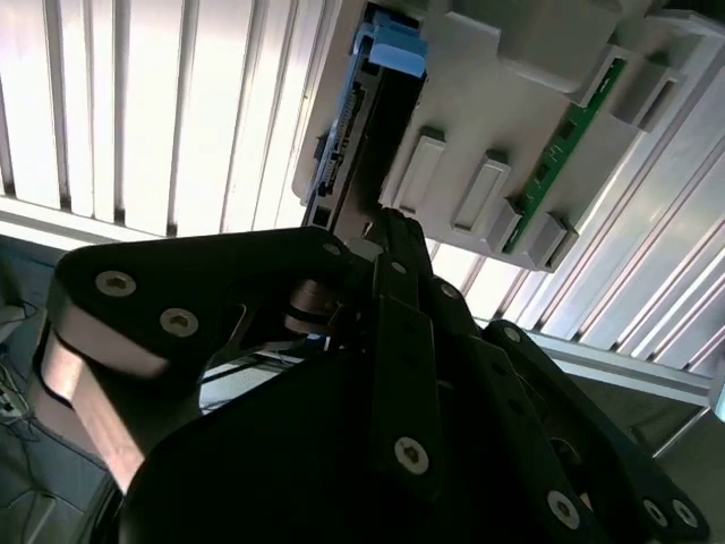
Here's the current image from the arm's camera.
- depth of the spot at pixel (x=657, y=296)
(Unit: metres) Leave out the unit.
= 0.372
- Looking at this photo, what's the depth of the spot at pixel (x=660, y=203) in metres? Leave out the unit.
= 0.326
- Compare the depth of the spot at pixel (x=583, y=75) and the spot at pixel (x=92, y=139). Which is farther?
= spot at pixel (x=92, y=139)
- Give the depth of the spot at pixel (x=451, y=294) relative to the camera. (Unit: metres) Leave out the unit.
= 0.127
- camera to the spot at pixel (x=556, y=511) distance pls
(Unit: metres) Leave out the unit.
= 0.065
